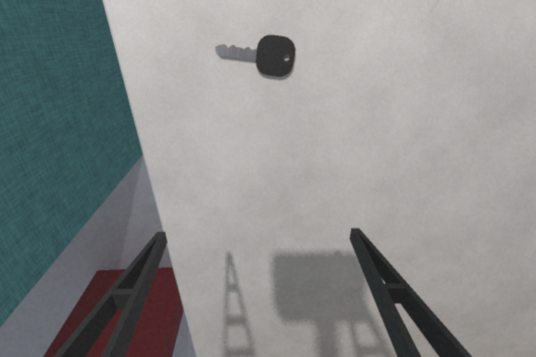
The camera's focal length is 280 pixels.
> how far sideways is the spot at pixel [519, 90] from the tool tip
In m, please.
0.172 m right
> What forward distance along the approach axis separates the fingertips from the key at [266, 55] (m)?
0.090 m
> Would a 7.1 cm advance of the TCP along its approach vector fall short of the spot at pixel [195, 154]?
Yes
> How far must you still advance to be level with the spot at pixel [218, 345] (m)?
0.096 m
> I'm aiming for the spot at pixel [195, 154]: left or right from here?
Left
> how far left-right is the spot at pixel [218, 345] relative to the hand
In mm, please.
43 mm left
